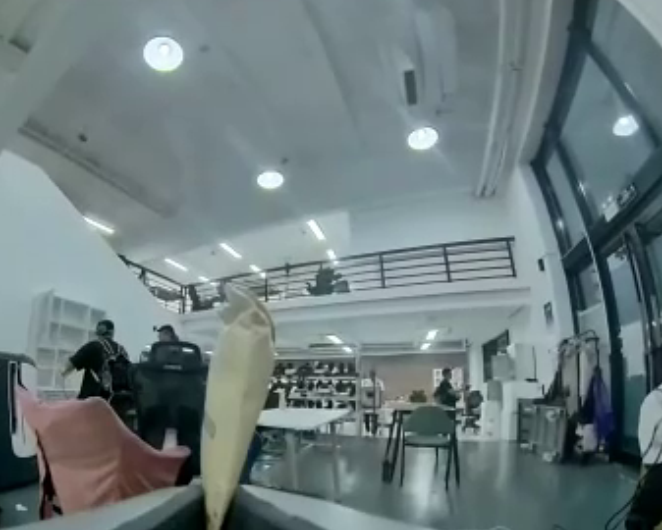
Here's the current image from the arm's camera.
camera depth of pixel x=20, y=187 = 2.3m.
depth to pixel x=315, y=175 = 6.9m.
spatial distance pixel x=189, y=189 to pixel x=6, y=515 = 7.1m.
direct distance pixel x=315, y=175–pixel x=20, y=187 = 5.6m.
